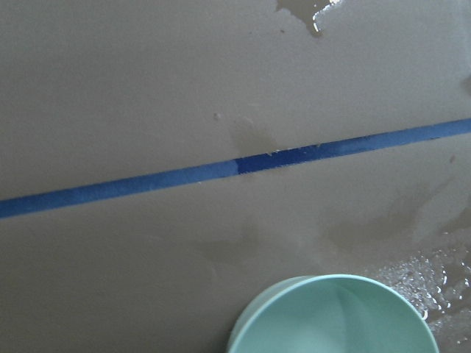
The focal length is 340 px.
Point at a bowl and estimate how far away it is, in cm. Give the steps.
Location: (333, 312)
Endpoints: (242, 313), (418, 313)
Span in pixels = 418 - 242 = 176 px
Physical span ~ 10.0 cm
Distance from the camera = focal length * physical span / span in pixels = 340 * 10.0 / 176 = 19.3 cm
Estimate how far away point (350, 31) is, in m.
0.225
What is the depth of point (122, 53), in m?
0.199
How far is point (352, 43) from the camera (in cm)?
22.5
